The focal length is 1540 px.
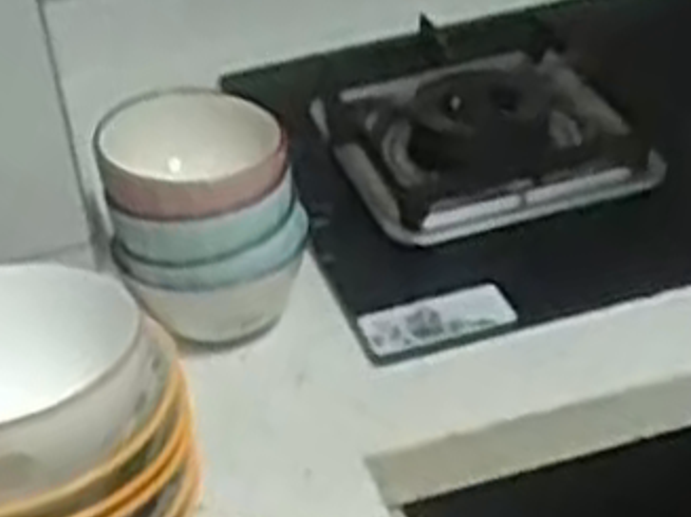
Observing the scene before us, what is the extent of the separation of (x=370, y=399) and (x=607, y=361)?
15.0 centimetres

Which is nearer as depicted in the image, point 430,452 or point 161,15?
point 430,452

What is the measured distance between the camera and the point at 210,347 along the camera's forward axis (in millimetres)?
976

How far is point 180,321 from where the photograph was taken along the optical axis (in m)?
0.967

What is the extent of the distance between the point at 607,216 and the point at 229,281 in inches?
12.11

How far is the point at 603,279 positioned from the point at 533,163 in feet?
0.333

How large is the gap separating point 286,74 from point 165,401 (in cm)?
53.7

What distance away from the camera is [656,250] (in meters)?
1.118

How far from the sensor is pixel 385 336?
39.46 inches

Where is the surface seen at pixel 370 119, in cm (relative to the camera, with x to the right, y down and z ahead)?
(1.9, -10.7, 119.2)

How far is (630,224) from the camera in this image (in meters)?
1.115

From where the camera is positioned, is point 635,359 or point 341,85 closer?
point 635,359

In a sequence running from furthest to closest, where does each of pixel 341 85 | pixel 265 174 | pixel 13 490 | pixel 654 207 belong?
pixel 341 85 > pixel 654 207 > pixel 265 174 > pixel 13 490

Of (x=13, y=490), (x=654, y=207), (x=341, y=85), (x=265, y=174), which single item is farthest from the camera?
(x=341, y=85)

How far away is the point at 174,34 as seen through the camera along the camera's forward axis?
1355 mm

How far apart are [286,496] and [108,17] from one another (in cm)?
60.3

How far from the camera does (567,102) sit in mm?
1199

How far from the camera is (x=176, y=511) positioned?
2.583 ft

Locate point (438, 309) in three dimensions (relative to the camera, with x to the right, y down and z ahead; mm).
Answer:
(61, 33, 1008)

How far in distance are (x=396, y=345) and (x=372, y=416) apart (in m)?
0.059

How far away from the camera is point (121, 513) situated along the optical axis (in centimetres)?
72.5

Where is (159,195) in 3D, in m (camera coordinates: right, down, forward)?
(-0.112, -0.038, 0.933)
